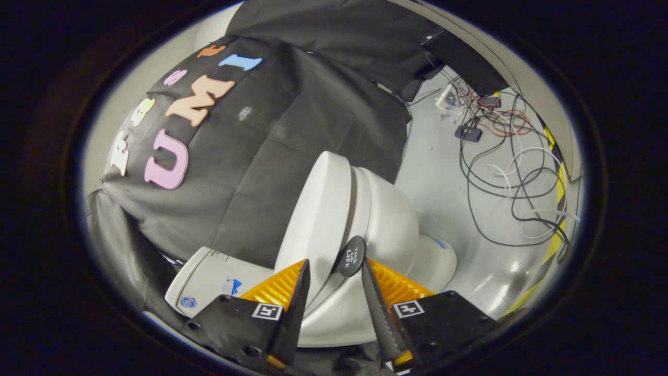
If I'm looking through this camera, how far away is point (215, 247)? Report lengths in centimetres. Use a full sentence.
Point (215, 247) sits 60.1 centimetres from the camera.
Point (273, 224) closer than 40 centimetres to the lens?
nope
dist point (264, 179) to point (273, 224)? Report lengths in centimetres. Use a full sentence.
From point (264, 179) to point (273, 224) it is 23.2 centimetres.
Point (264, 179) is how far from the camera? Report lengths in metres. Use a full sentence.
The camera sees point (264, 179) at a depth of 0.698 metres.
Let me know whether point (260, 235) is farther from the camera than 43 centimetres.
yep
